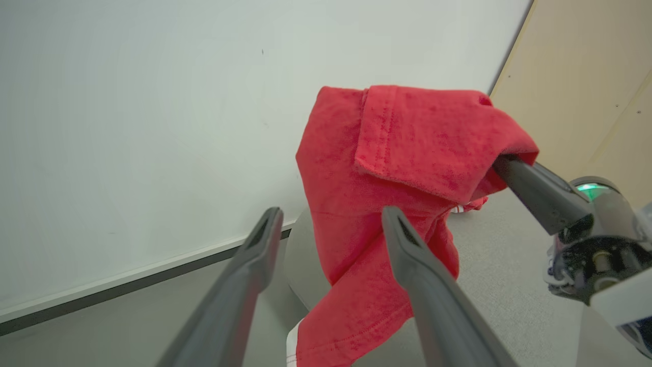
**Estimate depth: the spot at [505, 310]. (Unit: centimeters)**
38.6 centimeters

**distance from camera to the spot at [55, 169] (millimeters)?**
425 millimeters

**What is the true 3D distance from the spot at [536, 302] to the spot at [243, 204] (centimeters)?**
69.7 centimeters

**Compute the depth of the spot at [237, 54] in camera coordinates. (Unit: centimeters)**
52.8 centimeters

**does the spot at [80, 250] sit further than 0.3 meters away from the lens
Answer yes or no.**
Yes

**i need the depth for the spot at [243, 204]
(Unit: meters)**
0.732 meters

